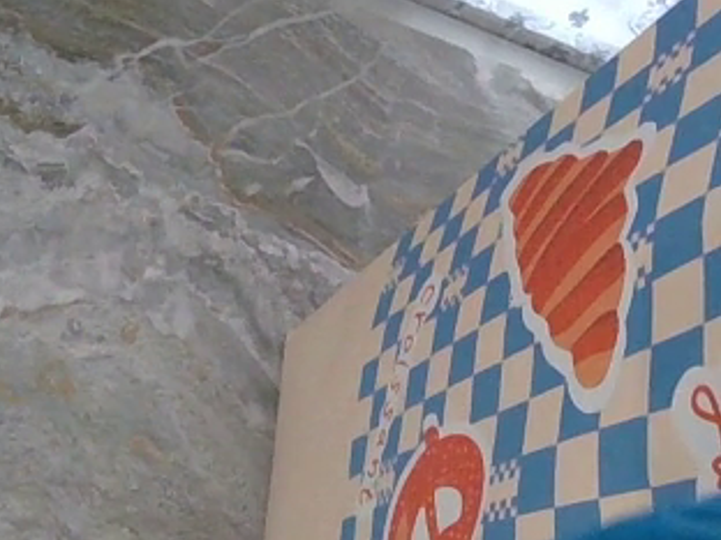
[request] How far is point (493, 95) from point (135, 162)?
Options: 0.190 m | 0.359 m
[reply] 0.190 m
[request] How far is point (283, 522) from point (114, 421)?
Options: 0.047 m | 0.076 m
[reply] 0.076 m
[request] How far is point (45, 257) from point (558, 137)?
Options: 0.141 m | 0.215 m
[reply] 0.215 m
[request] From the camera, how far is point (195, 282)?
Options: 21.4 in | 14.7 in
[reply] 14.7 in
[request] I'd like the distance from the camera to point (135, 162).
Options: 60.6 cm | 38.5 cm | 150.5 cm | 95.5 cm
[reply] 38.5 cm
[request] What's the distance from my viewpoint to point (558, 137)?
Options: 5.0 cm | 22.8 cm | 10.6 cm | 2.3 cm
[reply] 22.8 cm
